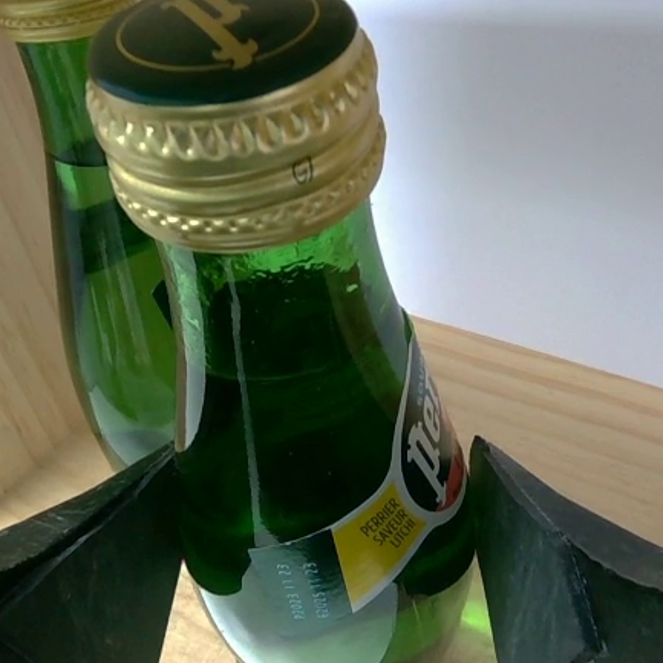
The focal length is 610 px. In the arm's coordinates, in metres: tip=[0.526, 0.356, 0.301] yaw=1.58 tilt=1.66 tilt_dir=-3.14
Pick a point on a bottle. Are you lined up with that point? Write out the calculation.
Bottle: pixel (326, 532)
Where the gripper would land if lowered vertically: (363, 564)
Gap right in the image ≈ 0.003 m
Gap up in the image ≈ -0.043 m, after correcting for the viewing angle (in raw pixels, the point is above the landing spot)
Image right, in the arm's axes = (cos(yaw), sin(yaw)) = (cos(1.58), sin(1.58)) = (-0.009, 1.000)
Image up, in the arm's axes = (-sin(yaw), cos(yaw)) = (-1.000, -0.009)
Move = gap right × image right + gap up × image up = 0.003 × (-0.009, 1.000) + (-0.043) × (-1.000, -0.009) = (0.043, 0.003) m
Target = tip + move = (0.526, 0.356) + (0.043, 0.003) = (0.569, 0.359) m
Length of the move = √(0.043² + 0.003²) = 0.043 m
Lined up (within 0.02 m)? 0.043 ≥ 0.02, so no
